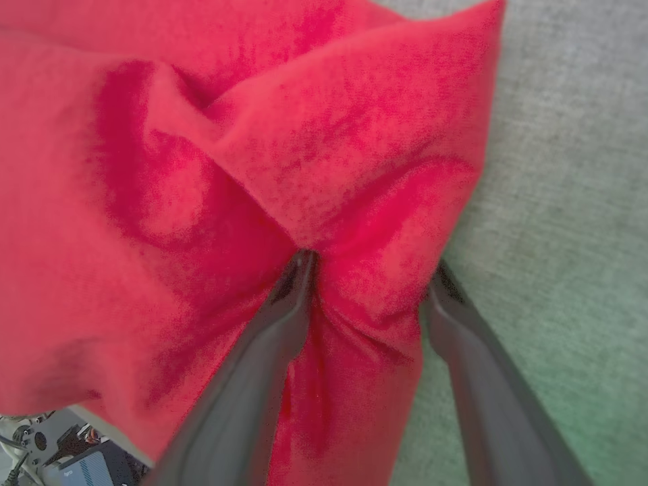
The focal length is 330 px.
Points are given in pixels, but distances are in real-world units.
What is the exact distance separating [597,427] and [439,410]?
0.036 m

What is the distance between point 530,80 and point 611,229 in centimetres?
3.5

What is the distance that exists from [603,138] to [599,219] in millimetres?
16

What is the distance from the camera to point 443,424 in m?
0.083

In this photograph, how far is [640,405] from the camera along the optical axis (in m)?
0.063

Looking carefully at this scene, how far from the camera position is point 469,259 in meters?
0.076

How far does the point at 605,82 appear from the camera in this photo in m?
0.057

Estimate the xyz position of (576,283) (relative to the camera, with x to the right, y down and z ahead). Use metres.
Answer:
(0.054, 0.009, 0.065)

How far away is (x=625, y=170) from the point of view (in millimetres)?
58

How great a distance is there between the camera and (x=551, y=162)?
0.064 metres

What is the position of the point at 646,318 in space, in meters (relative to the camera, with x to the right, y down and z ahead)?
(0.067, 0.016, 0.060)

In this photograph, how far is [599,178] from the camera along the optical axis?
0.060 metres

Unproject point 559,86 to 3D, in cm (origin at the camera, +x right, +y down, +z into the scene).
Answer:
(4.7, -3.2, 6.1)

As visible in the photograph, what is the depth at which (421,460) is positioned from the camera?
86 millimetres

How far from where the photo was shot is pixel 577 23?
0.058 m

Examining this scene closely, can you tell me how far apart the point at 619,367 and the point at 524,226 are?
0.037 m
